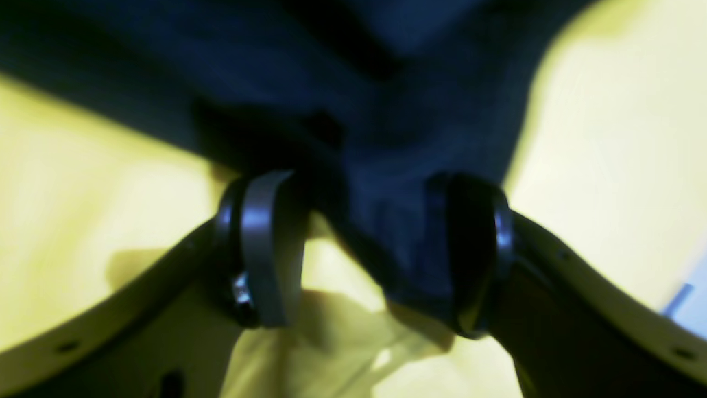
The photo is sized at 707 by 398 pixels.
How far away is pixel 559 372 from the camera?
6.7 cm

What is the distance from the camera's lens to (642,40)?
162 millimetres

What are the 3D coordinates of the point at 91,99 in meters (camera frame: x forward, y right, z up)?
(0.115, -0.077, 0.029)

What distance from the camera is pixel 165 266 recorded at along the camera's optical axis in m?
0.078

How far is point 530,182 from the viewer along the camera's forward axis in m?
0.168

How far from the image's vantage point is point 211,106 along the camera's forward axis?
0.408 feet

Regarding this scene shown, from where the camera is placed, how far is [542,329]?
0.071 metres

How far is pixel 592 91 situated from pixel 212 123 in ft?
0.517

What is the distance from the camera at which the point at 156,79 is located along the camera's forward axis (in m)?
0.118

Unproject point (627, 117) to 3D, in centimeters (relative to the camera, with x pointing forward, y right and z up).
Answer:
(17.4, 13.0, 3.9)

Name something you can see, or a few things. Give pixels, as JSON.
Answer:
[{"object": "black fabric", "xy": [404, 239]}]

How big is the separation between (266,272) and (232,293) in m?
0.010

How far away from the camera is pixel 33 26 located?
0.340ft

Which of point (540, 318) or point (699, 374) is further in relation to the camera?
point (540, 318)

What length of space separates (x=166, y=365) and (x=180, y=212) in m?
0.074

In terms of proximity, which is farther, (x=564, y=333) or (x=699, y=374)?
(x=564, y=333)

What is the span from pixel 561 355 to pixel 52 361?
0.080 meters

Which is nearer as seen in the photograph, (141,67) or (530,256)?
(530,256)
